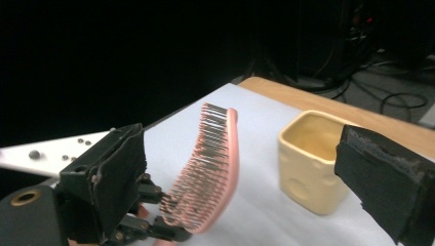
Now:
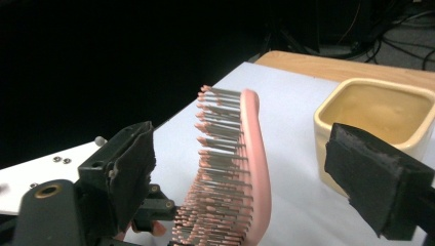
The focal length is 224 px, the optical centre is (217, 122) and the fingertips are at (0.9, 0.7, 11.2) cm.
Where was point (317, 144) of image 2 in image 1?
[280, 158]
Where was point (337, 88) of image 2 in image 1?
[298, 116]
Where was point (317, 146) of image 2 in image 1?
[280, 160]
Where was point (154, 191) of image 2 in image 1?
[145, 178]
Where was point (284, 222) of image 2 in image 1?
[246, 219]
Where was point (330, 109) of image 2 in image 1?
[292, 131]
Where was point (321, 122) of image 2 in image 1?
[284, 141]
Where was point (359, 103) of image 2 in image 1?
[314, 129]
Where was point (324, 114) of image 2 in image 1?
[286, 134]
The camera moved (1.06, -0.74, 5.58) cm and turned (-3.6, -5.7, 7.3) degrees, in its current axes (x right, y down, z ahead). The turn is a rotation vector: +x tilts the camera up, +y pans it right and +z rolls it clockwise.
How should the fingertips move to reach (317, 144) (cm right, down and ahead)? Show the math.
Match in image 1: (280, 158)
Lens distortion: small
With the camera's turn undone = (280, 158) rotated by (3.6, 5.7, -7.3) degrees = (308, 135)
Shift in x = 308 - 317 = -9 px, too small to triangulate
Depth by eye: about 22.8 cm
Right of the camera = (x - centre x) * depth / focal length = (317 - 217) * 22.8 / 224 = 10.2 cm
Down from the camera = (y - centre y) * depth / focal length = (144 - 122) * 22.8 / 224 = 2.2 cm
Offset = (right, down, depth) - fingertips = (10.2, 2.2, 22.8) - (0.9, 0.7, 11.2) = (9.3, 1.5, 11.6) cm
Would closing now pinch that exact spot? no
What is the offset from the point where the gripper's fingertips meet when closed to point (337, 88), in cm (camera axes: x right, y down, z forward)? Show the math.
Match in image 1: (298, 116)
Lens distortion: small
With the camera's turn undone = (298, 116) rotated by (3.6, 5.7, -7.3) degrees = (322, 89)
Shift in x = 322 - 337 = -15 px
Pixels from centre = 322 - 217 = 105 px
Depth = (focal length * move right - pixels from centre * move ahead) / shift = (224 * 1.06 - 105 * 5.58) / (-15) = (237.44 - 585.9) / (-15) = -348.46 / (-15) = 23.2 cm
Right of the camera = (x - centre x) * depth / focal length = (337 - 217) * 23.2 / 224 = 12.4 cm
Down from the camera = (y - centre y) * depth / focal length = (88 - 122) * 23.2 / 224 = -3.5 cm
Offset = (right, down, depth) - fingertips = (12.4, -3.5, 23.2) - (0.9, 0.7, 11.2) = (11.5, -4.2, 12.0) cm
Would closing now pinch that exact spot? no
